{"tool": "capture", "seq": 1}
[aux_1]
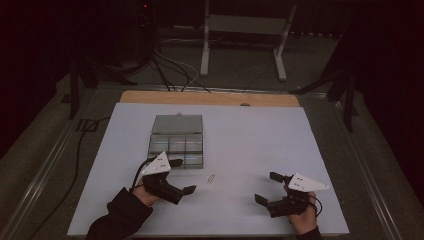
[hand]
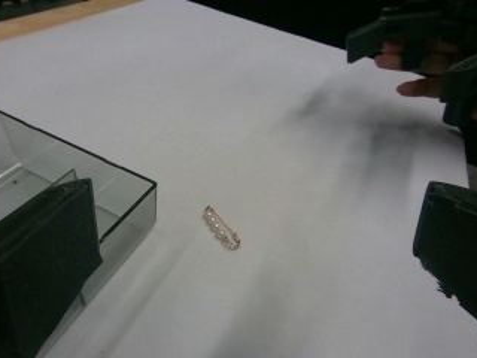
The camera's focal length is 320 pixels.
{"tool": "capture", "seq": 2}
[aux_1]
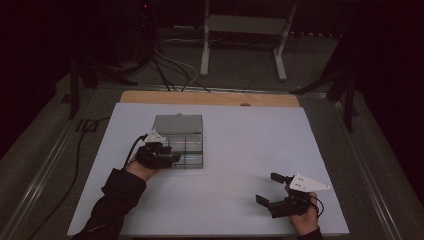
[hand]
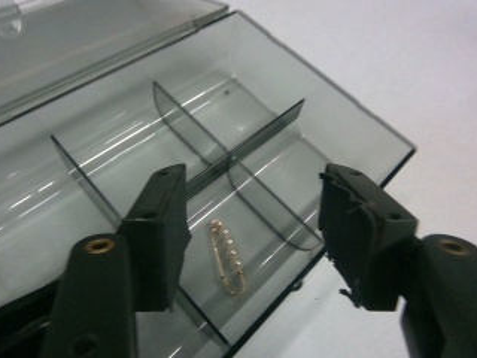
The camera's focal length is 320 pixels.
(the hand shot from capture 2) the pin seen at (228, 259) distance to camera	159 mm
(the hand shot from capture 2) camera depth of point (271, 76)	194 mm
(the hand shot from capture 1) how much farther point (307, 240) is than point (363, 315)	33 mm
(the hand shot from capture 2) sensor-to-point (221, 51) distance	206 mm
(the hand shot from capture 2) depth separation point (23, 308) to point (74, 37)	149 mm
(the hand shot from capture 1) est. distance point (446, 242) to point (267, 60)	399 mm
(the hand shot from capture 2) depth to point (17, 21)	207 mm
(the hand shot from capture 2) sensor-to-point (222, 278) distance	154 mm
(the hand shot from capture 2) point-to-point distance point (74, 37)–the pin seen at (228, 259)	177 mm
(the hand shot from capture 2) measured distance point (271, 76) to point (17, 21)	173 mm
